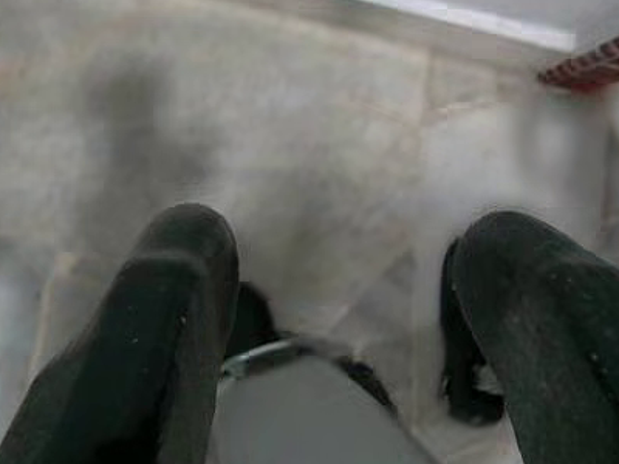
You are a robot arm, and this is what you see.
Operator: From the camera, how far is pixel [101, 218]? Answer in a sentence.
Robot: Seen from the camera, pixel [101, 218] lies at a depth of 0.645 m.
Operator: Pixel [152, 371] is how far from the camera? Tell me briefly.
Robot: The depth at pixel [152, 371] is 0.062 m.
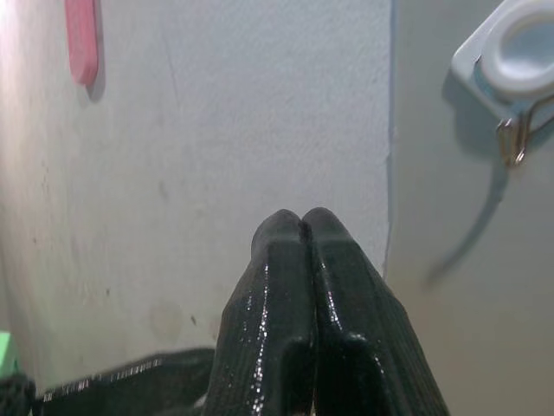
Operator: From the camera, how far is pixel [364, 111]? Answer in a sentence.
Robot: Seen from the camera, pixel [364, 111] lies at a depth of 0.153 m.
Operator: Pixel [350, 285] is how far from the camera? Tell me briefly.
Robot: The depth at pixel [350, 285] is 0.065 m.
